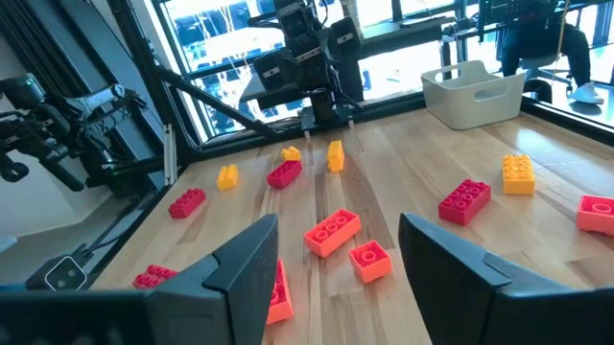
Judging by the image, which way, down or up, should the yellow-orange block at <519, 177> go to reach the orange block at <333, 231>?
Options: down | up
down
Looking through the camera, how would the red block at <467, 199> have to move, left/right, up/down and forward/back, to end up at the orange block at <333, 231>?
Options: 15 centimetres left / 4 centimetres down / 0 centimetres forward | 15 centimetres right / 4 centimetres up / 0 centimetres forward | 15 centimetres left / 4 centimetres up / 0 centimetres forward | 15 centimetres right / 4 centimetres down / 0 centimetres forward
15 centimetres left / 4 centimetres down / 0 centimetres forward
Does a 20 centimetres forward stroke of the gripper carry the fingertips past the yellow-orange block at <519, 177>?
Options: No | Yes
No
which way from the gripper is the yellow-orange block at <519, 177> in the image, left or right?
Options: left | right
right
